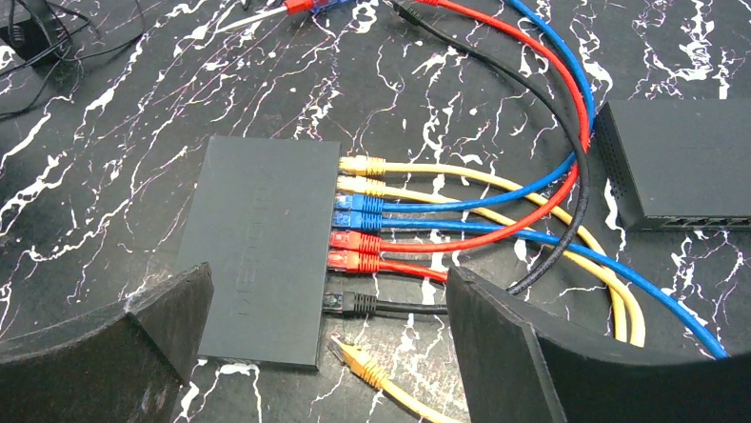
**Question:** Determine whether the gripper is lined up with the loose yellow plug at pixel x=348, y=353 to a tolerance of 2 inches. Format: JSON
**Answer:** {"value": false}

**Question:** How distant is the black plug at pixel x=348, y=301 from the gripper fingertips, in inches? Format: JSON
**Answer:** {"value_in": 4.6}

**Question:** Left or right of the gripper: the switch at pixel x=263, y=246? Format: JSON
**Answer:** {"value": "left"}

**Question:** How far should the end effector advance along its axis to be level with the loose yellow plug at pixel x=348, y=353, in inches? Format: JSON
**Answer:** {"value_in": 0.8}

